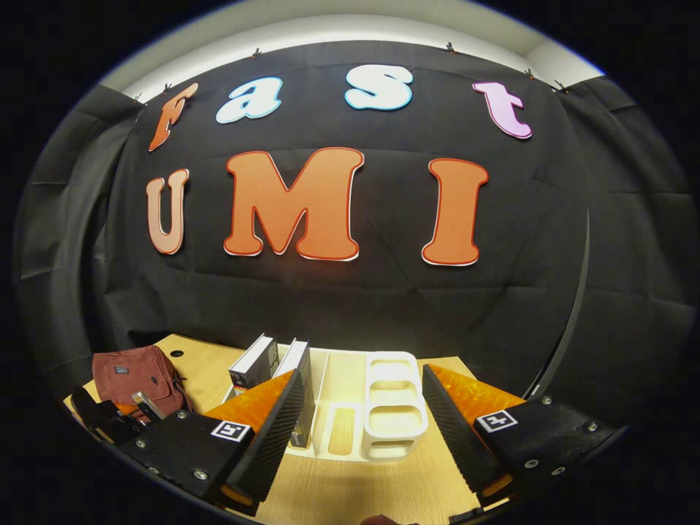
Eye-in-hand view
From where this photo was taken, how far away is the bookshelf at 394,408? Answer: Roughly 11.9 in.
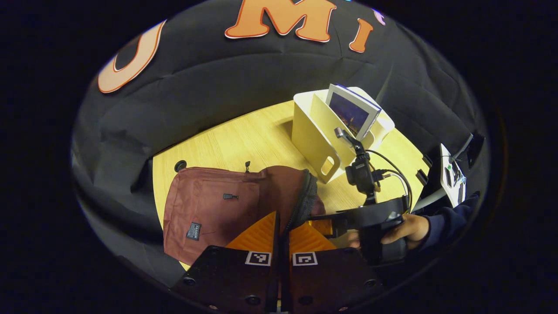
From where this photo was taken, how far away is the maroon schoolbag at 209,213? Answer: Roughly 9.9 in.
